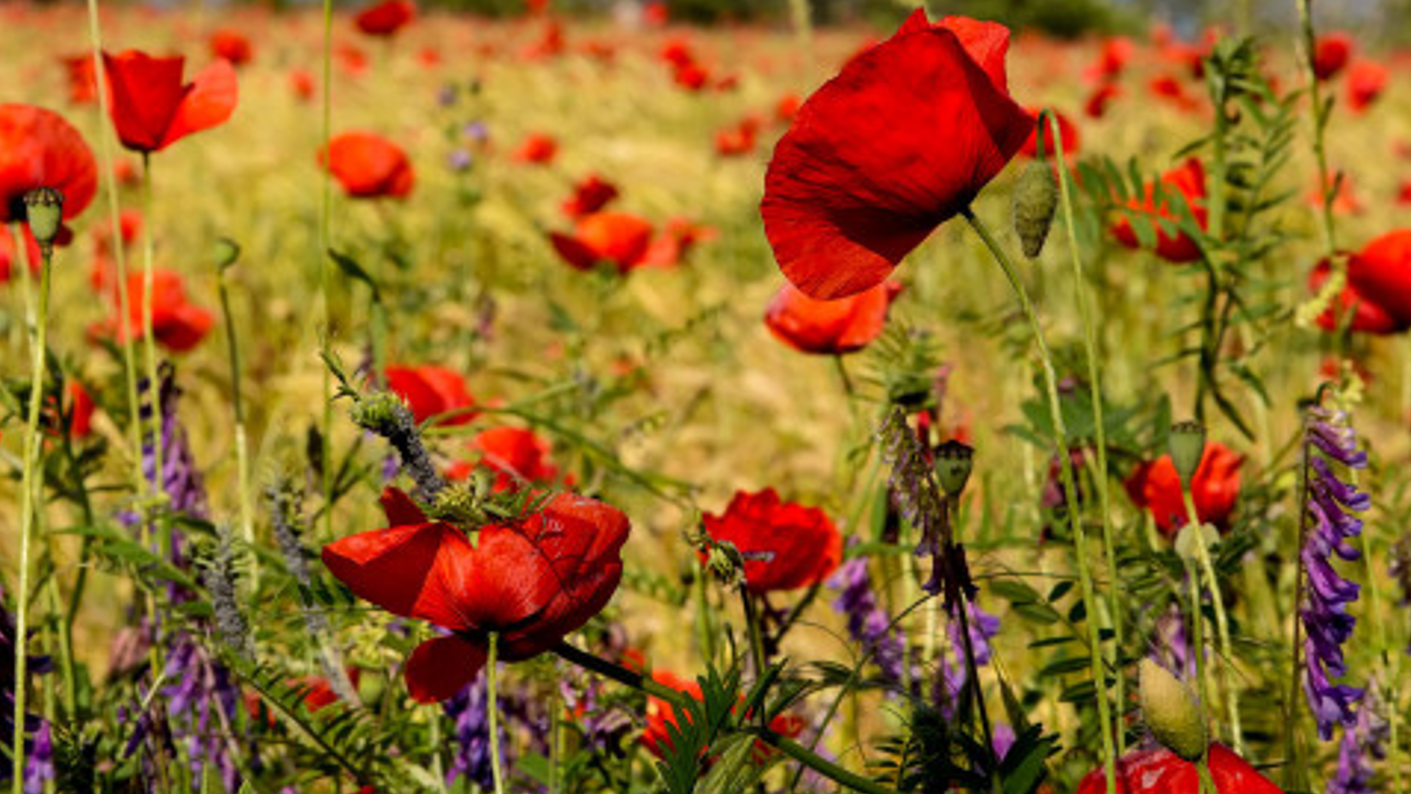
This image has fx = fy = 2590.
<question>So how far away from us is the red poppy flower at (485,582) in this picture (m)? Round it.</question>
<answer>0.52 m</answer>
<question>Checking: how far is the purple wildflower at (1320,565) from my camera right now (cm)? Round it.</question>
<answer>64 cm</answer>
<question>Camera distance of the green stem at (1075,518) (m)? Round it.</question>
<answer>0.52 m</answer>
